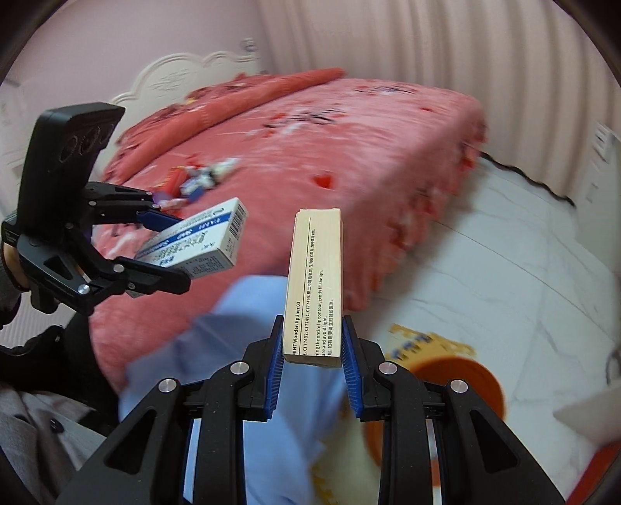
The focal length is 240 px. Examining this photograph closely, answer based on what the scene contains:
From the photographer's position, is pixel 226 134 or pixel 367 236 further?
pixel 226 134

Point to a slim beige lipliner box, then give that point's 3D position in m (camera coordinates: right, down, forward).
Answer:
[314, 287], at (0.002, 0.012, 0.117)

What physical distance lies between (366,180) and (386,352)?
513mm

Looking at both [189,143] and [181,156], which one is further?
[189,143]

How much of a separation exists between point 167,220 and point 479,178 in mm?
1626

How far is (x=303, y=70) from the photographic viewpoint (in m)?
1.78

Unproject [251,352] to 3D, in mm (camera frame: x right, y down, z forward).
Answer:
(-23, 36, 90)

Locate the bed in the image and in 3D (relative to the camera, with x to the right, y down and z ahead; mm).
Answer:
(349, 155), at (82, -223, 455)

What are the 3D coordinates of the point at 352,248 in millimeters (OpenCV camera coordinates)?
(89, -32, 484)

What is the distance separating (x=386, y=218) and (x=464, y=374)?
376mm

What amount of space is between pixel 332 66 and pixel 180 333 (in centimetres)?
226.6

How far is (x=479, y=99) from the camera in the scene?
3.246 ft

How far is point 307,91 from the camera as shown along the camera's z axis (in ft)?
3.76

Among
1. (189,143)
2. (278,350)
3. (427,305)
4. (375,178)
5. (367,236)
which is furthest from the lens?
(189,143)

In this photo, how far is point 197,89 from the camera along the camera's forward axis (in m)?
1.64

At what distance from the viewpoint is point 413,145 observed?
0.51m

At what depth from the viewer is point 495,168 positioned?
1219 mm

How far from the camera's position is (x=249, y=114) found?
1005 mm

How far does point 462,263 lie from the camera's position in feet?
2.70
